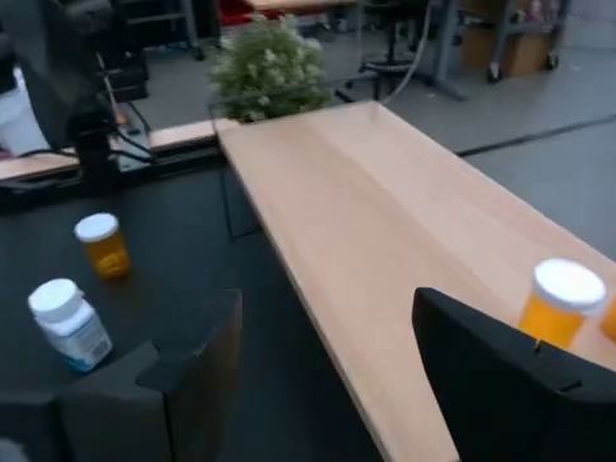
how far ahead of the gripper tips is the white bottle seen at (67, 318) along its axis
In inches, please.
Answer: 8.6 inches
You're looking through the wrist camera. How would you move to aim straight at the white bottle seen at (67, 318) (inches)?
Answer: 8.1 inches to the left, 5.7 inches down
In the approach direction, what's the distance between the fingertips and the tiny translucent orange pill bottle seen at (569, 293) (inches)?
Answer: 2.0 inches
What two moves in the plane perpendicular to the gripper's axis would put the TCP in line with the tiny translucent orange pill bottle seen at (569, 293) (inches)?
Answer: 4.1 inches to the right, 1.0 inches down
